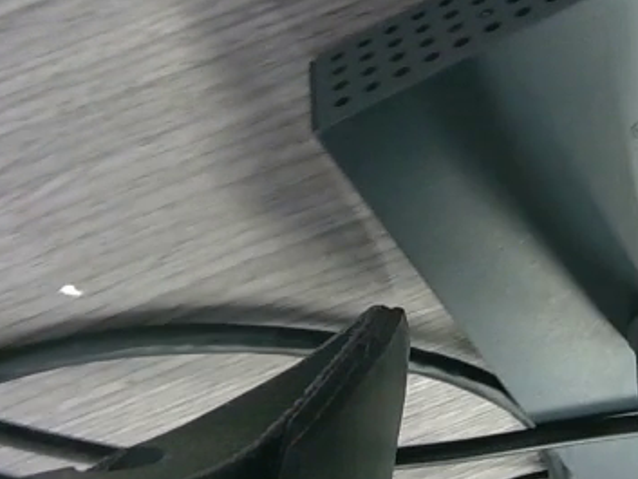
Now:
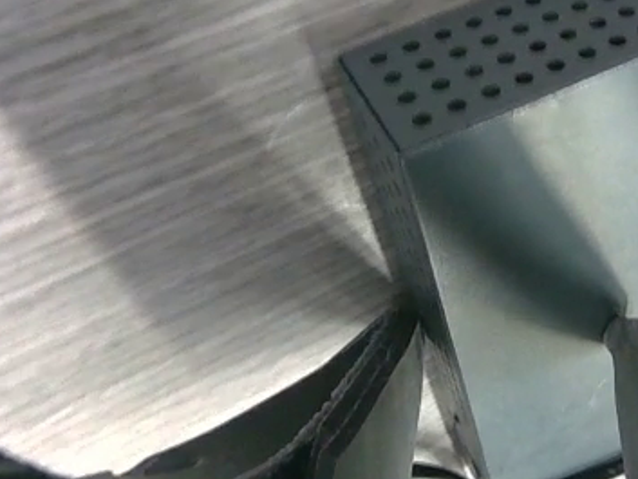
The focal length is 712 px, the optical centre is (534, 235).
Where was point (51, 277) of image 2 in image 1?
[14, 0]
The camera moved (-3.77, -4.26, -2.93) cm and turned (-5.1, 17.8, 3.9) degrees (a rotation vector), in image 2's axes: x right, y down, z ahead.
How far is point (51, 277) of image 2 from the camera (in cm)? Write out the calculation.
Match in image 1: (14, 0)
Lens distortion: too large to triangulate
Depth by eye ≈ 10.2 cm
